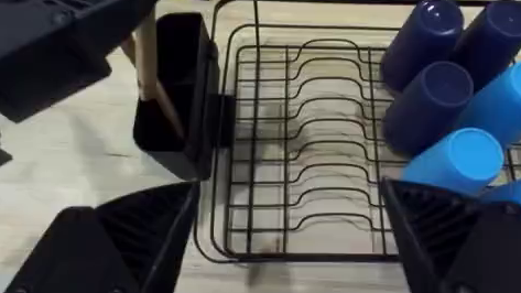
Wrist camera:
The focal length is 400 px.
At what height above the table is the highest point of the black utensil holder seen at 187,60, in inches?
5.1 inches.

